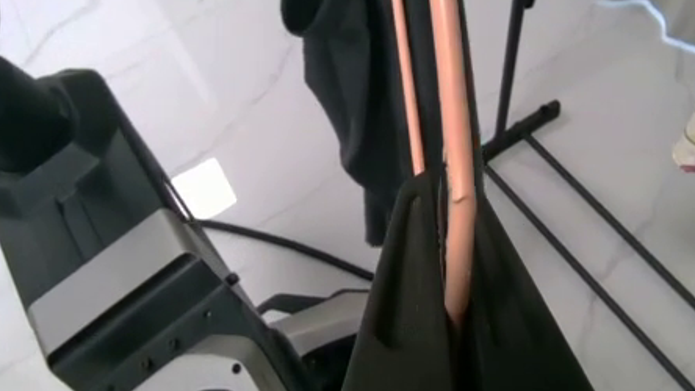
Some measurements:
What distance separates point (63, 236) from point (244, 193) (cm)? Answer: 86.5 cm.
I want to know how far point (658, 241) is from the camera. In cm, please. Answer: 107.4 cm.
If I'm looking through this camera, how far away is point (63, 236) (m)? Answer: 0.459 m.
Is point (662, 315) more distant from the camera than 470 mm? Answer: Yes.
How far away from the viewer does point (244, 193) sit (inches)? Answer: 52.1 in.
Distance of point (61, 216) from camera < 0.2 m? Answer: No.
